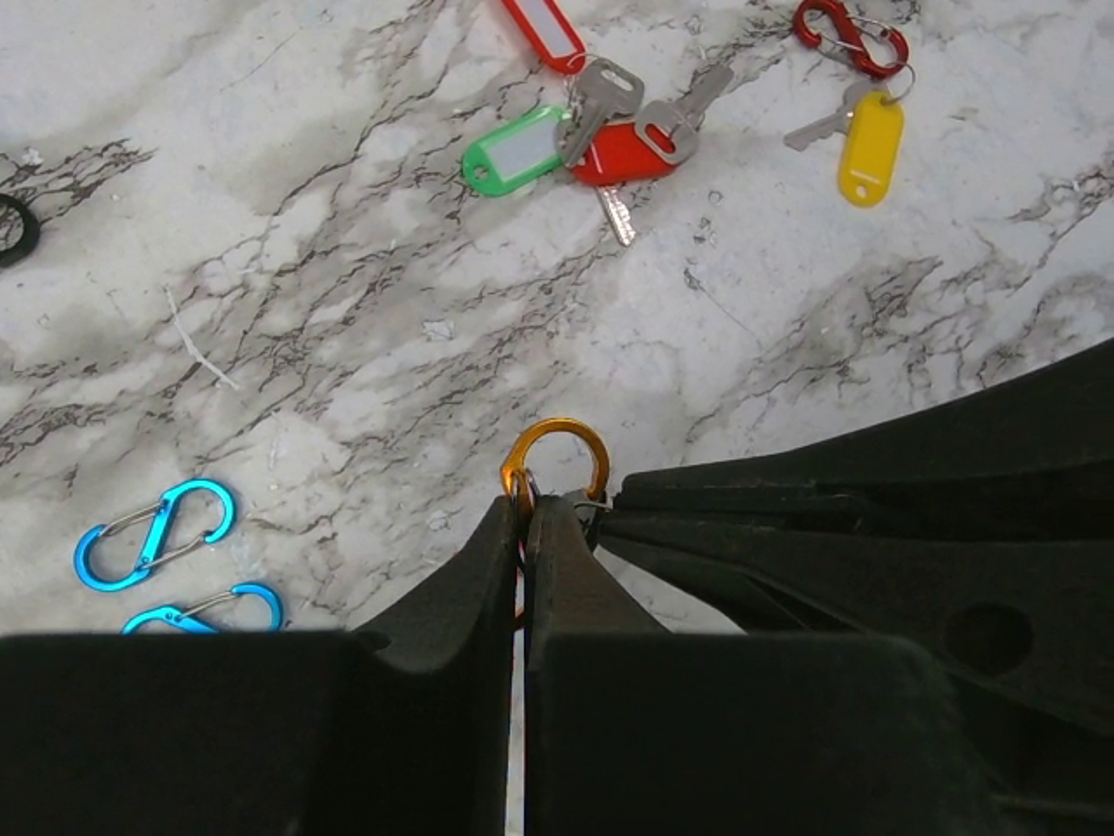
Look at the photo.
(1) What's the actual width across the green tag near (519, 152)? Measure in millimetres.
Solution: roughly 22 mm
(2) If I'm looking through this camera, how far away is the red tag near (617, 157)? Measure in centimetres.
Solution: It's about 25.8 cm away.
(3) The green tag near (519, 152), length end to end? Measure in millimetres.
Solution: I'd say 37 mm.
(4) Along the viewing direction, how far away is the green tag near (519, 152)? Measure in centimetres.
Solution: Roughly 25.5 cm from the viewpoint.
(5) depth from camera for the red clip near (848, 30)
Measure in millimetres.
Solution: 280 mm.
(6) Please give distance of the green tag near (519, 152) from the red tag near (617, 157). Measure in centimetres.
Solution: About 3.7 cm apart.
